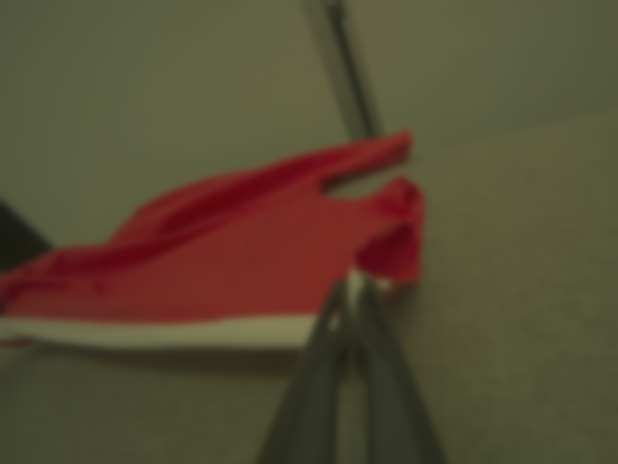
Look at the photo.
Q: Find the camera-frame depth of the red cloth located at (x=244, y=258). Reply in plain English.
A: The camera is 0.221 metres from the red cloth located at (x=244, y=258).
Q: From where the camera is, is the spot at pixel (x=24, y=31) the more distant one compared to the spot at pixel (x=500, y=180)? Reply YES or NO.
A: YES.
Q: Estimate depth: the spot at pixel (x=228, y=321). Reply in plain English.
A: It's about 0.155 metres away.
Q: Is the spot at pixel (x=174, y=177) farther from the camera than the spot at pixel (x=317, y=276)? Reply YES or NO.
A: YES.
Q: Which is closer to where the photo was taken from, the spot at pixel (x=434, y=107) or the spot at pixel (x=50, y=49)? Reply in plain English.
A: The spot at pixel (x=434, y=107) is in front.
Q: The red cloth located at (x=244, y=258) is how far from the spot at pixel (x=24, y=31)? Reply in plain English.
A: Around 0.743 metres.
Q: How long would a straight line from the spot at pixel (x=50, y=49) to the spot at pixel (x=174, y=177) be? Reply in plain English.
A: approx 0.304 metres
